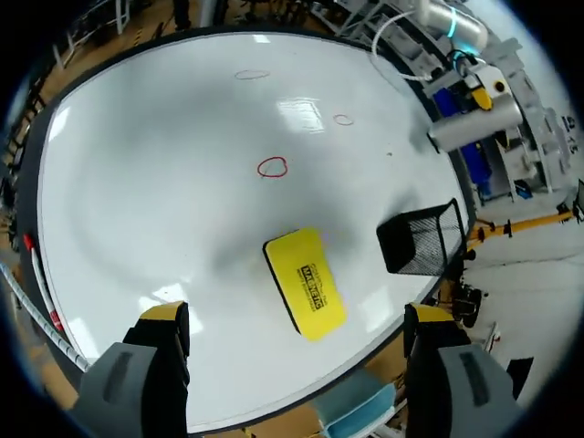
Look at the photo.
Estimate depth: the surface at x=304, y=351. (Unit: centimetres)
Depth: 18.4 centimetres.
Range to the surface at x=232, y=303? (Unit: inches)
It's about 6.6 inches away.
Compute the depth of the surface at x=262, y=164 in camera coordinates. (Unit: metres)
Roughly 0.198 metres.
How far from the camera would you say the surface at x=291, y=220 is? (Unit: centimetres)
It's roughly 20.1 centimetres from the lens.
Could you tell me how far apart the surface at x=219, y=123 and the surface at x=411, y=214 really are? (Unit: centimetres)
Close to 26.7 centimetres.
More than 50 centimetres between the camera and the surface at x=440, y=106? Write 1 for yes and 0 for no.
1
